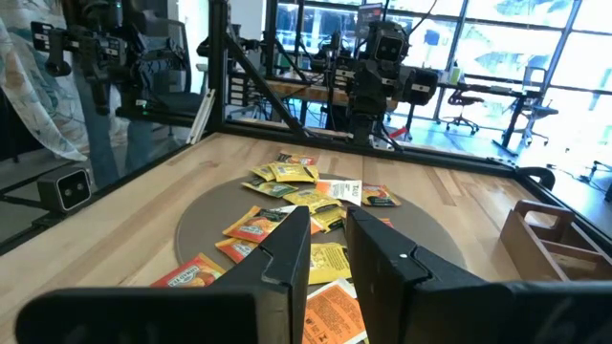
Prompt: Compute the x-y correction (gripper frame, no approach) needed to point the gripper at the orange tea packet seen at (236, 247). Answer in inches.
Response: Go 3.5 in to the left and 6.1 in down.

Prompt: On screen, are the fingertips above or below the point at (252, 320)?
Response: The fingertips appear above the point at (252, 320) in the frame.

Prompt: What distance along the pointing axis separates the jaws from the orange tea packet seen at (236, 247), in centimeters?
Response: Still 21.3 cm.

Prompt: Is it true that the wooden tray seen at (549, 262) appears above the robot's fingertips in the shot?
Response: No.

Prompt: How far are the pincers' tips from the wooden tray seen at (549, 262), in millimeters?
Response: Roughly 348 mm.

